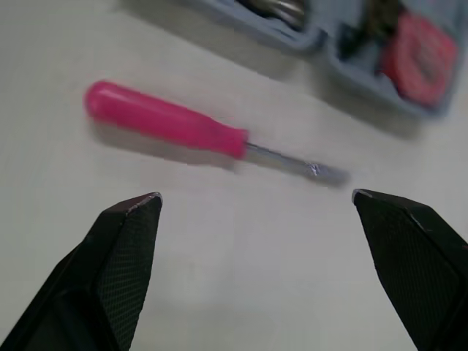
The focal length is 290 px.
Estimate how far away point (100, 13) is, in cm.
14.4
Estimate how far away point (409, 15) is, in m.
0.195
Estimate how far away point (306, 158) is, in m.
0.197
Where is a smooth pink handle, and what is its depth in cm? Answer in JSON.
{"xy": [112, 104], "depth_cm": 14.3}
